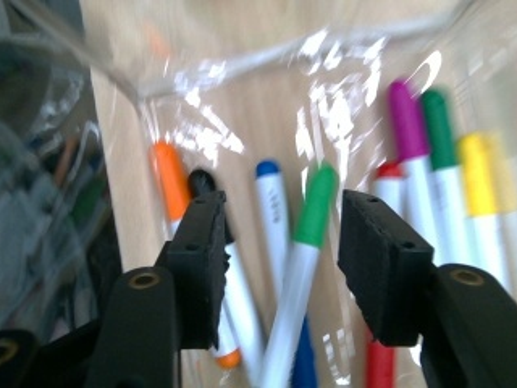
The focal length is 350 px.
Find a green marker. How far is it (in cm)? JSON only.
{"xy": [312, 227], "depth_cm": 19.5}
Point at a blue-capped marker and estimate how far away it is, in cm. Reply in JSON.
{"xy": [269, 173], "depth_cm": 19.8}
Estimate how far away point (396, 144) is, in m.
0.200
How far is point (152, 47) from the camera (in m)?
0.216
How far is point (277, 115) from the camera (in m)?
0.212
